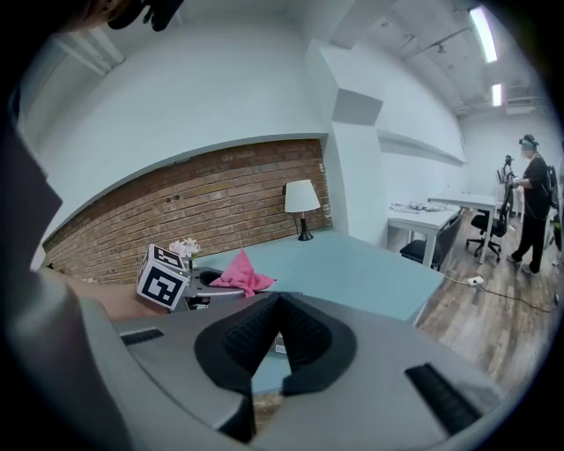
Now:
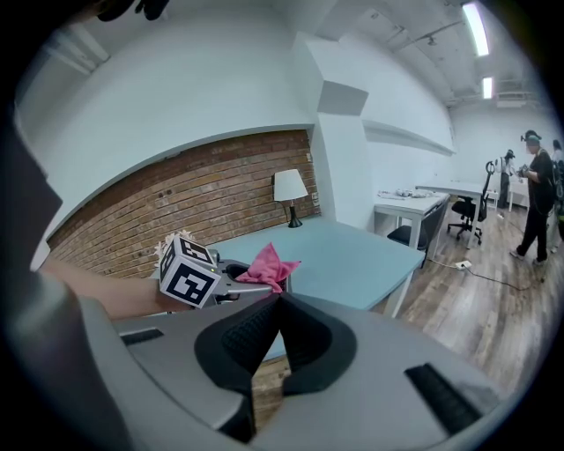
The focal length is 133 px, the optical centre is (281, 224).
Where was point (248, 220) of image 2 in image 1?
[257, 230]
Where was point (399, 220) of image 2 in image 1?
[411, 234]
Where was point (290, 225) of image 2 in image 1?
[300, 237]
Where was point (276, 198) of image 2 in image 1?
[286, 209]
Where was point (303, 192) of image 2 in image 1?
[315, 204]
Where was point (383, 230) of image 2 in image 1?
[395, 244]
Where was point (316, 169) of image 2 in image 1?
[329, 180]
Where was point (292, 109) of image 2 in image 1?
[305, 118]
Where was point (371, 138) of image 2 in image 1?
[385, 149]
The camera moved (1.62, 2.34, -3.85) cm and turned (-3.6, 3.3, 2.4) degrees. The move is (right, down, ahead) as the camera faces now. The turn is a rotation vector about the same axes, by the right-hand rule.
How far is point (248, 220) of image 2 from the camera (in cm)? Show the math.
In image 1: (257, 230)
Lens distortion: small
With the camera's turn undone = (257, 230) rotated by (3.6, -3.3, -2.4) degrees = (249, 223)
Disparity in y = 223 - 220 = 3 px, too small to triangulate
Depth by eye ≈ 92.0 cm
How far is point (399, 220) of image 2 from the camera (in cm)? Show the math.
In image 1: (411, 234)
Lens distortion: too large to triangulate
Depth by eye ≈ 132.9 cm
